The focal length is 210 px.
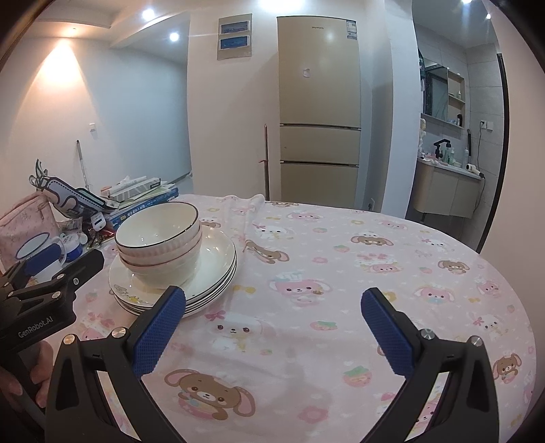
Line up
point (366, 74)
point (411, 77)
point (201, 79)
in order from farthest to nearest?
point (201, 79) > point (366, 74) > point (411, 77)

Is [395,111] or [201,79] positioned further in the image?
[201,79]

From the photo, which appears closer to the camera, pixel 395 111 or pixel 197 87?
pixel 395 111

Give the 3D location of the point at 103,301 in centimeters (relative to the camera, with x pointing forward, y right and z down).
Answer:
(24.0, -27.1, 11.8)

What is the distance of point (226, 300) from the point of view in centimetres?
26.4

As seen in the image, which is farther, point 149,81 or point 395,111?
point 149,81

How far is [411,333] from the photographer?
0.061 meters

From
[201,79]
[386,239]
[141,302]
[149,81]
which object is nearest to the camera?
[141,302]

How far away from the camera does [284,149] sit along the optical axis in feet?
4.146

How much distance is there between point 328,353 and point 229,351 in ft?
0.364

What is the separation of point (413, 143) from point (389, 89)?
423 mm

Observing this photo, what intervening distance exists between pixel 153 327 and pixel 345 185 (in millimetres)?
1389

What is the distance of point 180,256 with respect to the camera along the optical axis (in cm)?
21.7

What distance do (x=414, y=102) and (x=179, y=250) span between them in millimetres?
1626

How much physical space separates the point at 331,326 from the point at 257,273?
13.8 centimetres

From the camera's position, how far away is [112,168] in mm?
2002

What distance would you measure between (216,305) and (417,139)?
1588 millimetres

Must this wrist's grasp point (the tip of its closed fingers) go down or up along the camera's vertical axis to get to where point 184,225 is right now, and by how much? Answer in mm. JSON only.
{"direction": "up", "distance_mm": 40}

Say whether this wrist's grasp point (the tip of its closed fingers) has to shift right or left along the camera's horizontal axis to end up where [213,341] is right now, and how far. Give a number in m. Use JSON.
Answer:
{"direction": "left", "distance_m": 0.068}

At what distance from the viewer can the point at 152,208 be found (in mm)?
274

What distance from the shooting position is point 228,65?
1.413m

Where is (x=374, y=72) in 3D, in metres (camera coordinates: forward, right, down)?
(1.239, 0.868, -1.307)

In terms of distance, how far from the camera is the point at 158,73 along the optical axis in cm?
236.1

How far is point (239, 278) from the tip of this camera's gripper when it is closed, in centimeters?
18.2

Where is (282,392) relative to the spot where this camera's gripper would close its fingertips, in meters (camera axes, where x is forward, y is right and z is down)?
(0.029, 0.010, 0.125)

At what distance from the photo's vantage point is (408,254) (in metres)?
0.362

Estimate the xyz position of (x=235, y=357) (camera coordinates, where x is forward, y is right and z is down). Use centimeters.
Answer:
(19.5, -3.9, 14.2)
